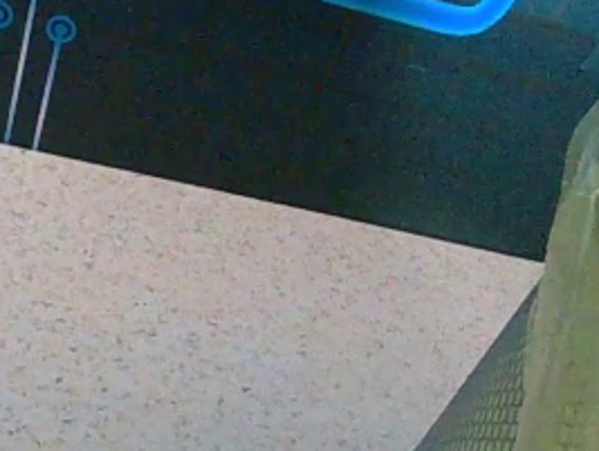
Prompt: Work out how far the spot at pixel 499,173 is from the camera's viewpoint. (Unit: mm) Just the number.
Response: 615

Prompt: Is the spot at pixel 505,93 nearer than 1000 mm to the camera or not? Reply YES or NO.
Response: YES

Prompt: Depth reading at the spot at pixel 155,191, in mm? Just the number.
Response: 562

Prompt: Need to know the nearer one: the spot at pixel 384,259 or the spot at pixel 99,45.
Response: spot at pixel 99,45

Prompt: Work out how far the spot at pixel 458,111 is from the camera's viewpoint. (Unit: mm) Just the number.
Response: 578

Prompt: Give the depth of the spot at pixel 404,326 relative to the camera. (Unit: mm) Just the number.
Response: 558

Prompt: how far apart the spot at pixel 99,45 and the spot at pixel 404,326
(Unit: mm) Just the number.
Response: 251

